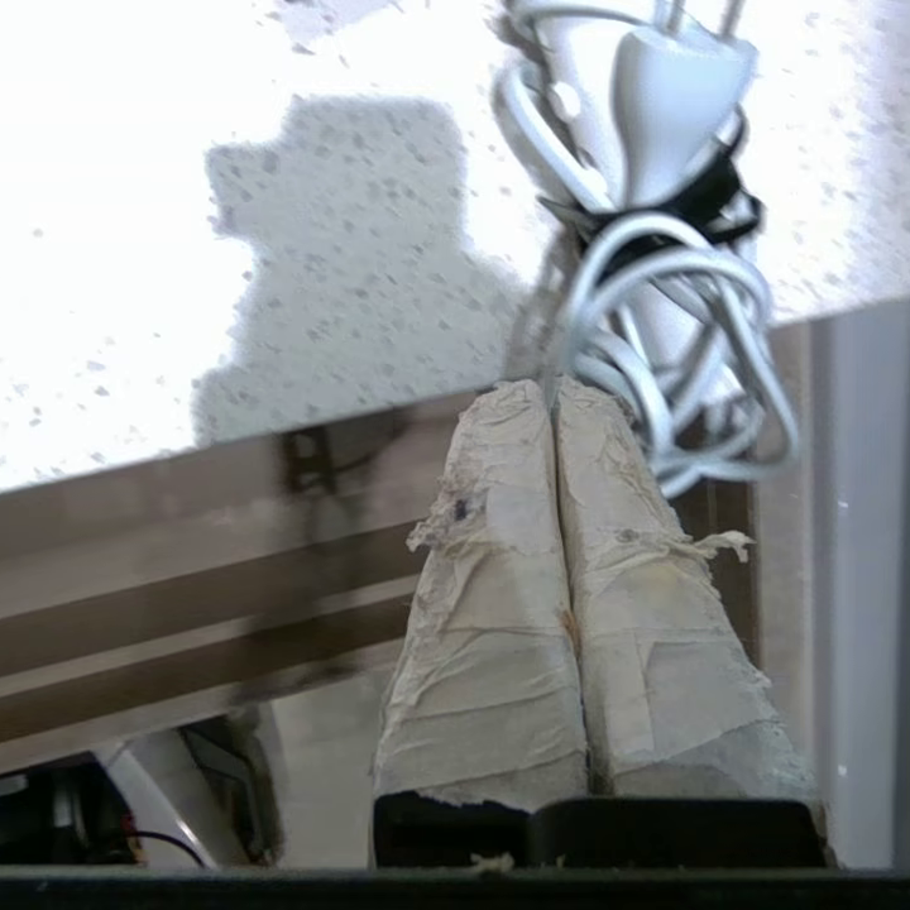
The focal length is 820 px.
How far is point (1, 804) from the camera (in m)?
0.906
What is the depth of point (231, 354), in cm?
22.0
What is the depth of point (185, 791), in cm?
94.2
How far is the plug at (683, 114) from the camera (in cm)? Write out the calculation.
Physical span ≈ 2.9 cm
Edges: (614, 114), (732, 114)
Span in the image = 732 - 614 = 118 px
Distance from the camera = focal length · physical span / span in the image = 820 · 2.9 / 118 = 20.2 cm
